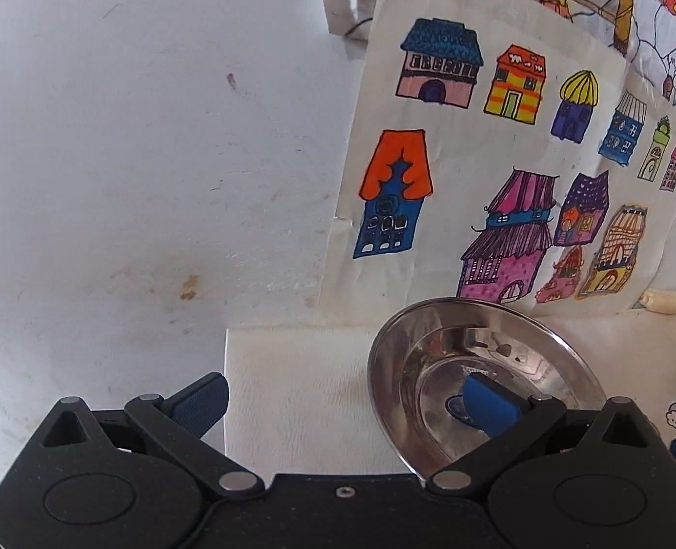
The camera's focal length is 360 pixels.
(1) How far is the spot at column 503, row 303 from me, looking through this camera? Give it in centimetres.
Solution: about 26.9 centimetres
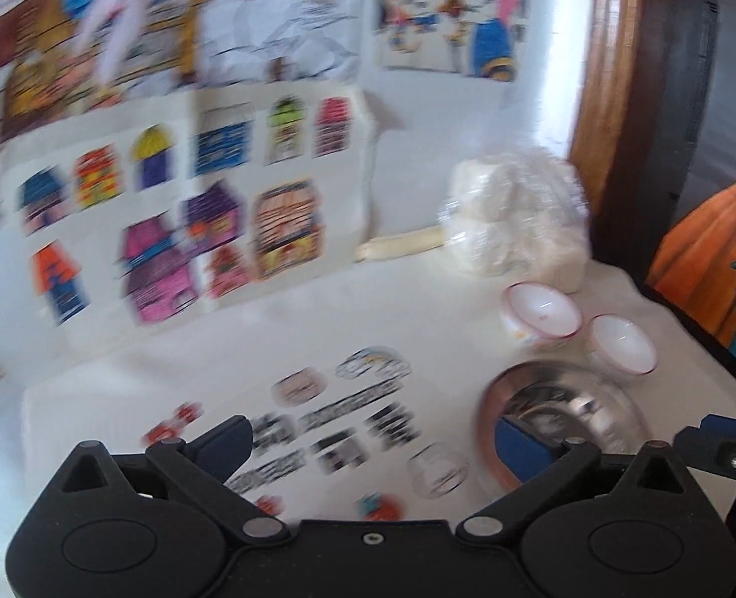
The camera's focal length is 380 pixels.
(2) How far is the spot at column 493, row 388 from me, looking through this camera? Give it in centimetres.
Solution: about 27.9 centimetres
